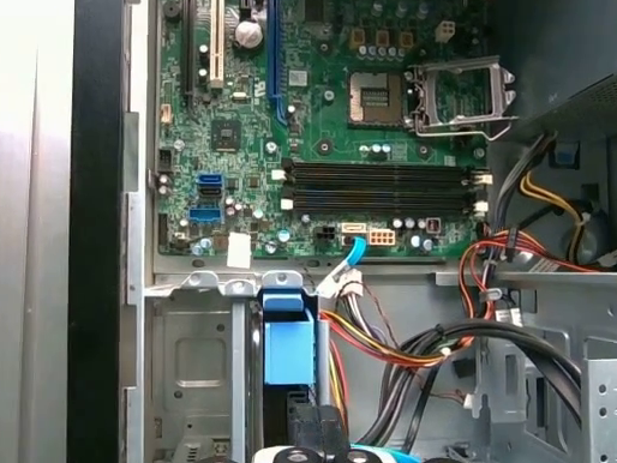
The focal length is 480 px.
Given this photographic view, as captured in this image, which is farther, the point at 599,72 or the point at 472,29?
the point at 472,29

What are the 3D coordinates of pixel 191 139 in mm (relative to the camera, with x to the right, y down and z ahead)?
(-84, -65, 337)

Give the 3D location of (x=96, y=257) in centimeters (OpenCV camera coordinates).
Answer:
(-7.9, 1.0, 17.3)

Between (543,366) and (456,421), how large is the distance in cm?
12.1

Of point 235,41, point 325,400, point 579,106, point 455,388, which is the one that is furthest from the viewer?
point 455,388

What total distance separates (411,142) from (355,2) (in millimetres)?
112

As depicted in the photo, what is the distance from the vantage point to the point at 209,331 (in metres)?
0.34

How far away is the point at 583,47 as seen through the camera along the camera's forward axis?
0.28 meters

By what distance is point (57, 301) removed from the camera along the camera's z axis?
0.33m

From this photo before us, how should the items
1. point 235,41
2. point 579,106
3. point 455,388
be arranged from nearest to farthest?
point 579,106 < point 235,41 < point 455,388

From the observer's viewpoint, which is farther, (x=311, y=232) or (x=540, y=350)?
(x=311, y=232)

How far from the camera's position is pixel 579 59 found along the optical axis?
0.924ft

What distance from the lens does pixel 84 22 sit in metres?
0.18

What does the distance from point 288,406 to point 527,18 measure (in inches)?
11.79

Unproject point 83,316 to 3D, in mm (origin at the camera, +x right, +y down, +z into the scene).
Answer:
(-84, 31, 171)

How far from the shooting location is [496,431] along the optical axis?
341 millimetres

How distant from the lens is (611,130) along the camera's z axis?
0.36 metres

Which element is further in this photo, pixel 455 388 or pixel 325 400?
pixel 455 388

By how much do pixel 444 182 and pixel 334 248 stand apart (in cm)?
9.5

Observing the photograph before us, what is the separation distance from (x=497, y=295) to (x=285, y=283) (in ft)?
0.62

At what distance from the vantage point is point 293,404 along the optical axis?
0.20 meters

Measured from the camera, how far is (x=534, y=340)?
27.0 cm

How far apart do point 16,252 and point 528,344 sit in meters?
0.35
